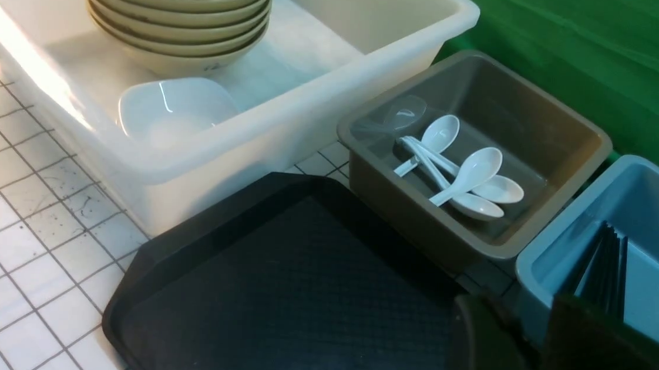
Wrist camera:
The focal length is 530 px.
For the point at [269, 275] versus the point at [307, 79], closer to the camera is the point at [269, 275].
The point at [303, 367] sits 484 millimetres from the camera.
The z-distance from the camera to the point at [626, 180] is 647 millimetres.
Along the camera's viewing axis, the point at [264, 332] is 499 millimetres out.
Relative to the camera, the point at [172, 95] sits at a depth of 604 millimetres.
